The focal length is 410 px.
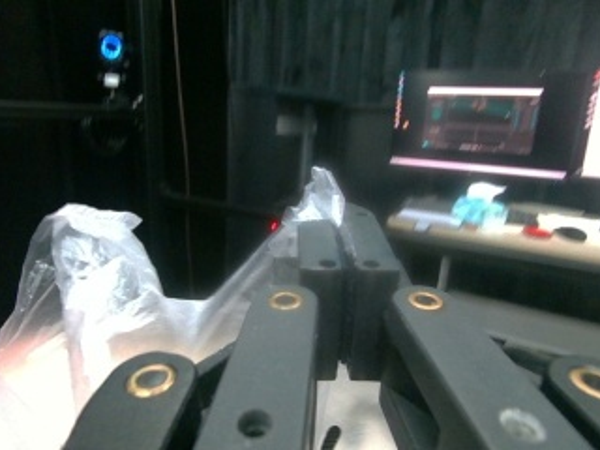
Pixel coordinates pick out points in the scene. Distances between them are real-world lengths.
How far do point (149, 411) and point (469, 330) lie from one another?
0.157ft

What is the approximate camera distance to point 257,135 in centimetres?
156.6

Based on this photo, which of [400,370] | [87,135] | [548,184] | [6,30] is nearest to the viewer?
[400,370]

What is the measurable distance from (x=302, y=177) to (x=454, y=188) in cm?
72.9

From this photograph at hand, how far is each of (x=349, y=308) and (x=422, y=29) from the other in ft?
6.365

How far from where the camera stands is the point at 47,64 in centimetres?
119.8

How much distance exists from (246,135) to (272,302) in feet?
4.891

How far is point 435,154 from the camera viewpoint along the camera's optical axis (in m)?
1.525

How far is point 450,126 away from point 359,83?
598mm

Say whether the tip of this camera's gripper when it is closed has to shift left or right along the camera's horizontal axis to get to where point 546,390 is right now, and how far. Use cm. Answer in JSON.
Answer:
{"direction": "right", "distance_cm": 2.6}

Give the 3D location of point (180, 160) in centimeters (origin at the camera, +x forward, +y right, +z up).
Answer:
(151.6, -44.3, 24.1)

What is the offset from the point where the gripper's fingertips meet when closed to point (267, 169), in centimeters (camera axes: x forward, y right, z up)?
(154.2, -14.2, 23.1)

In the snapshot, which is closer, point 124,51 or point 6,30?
point 6,30

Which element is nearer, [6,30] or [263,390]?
[263,390]

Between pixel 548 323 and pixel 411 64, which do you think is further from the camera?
pixel 411 64

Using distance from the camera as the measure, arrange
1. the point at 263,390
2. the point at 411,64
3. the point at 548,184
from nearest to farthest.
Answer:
the point at 263,390
the point at 548,184
the point at 411,64

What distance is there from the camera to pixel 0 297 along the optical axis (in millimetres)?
1149

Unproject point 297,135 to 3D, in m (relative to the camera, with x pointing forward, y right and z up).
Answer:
(1.967, -0.014, 0.429)

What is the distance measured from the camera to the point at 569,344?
145.5 centimetres

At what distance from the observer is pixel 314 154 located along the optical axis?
2.055 metres

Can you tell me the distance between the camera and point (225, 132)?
143.4cm

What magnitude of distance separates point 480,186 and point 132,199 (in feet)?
3.927

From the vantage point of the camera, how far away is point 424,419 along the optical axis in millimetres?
68

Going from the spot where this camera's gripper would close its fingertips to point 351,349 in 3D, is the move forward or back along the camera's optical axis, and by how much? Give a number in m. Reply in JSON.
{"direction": "back", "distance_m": 0.030}

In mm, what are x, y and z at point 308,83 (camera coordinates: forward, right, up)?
(2050, 42, 713)

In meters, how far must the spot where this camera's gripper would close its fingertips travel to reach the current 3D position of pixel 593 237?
1.331

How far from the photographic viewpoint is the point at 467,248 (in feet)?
3.329
